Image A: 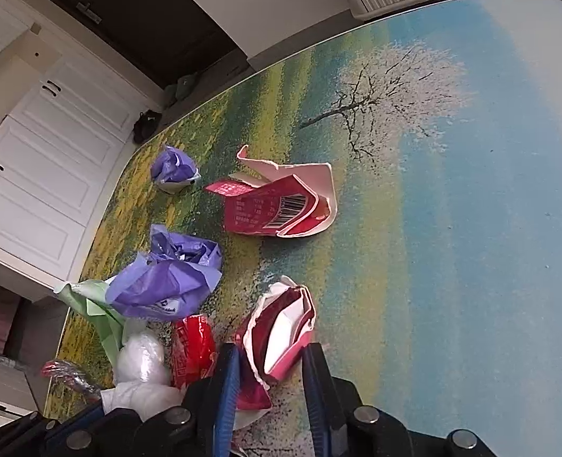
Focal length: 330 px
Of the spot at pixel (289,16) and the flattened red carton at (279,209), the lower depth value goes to the flattened red carton at (279,209).
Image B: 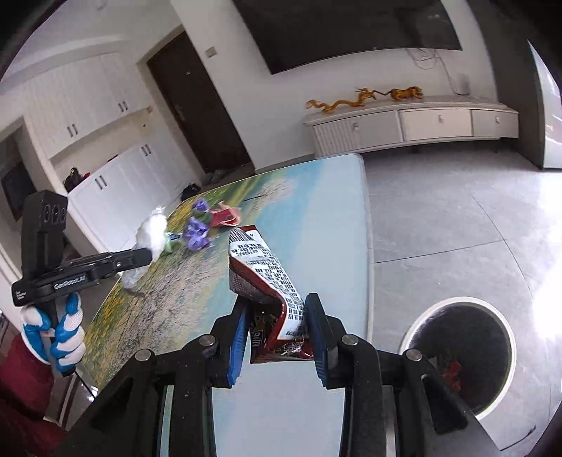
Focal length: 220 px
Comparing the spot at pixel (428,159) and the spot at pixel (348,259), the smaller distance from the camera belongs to the spot at pixel (348,259).
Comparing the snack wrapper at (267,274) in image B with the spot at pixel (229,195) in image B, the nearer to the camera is the snack wrapper at (267,274) in image B.
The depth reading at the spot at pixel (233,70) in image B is 1252 mm.
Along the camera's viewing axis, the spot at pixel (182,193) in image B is 2458 mm out.
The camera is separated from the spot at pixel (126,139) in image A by 2125 mm.
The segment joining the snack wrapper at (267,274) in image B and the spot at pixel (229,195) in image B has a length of 465 mm.
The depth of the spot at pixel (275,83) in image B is 1273 mm.
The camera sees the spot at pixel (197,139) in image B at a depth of 2372 mm.
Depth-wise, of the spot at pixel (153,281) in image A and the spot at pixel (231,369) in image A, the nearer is the spot at pixel (231,369) in image A.
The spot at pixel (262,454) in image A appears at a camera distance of 121 mm.
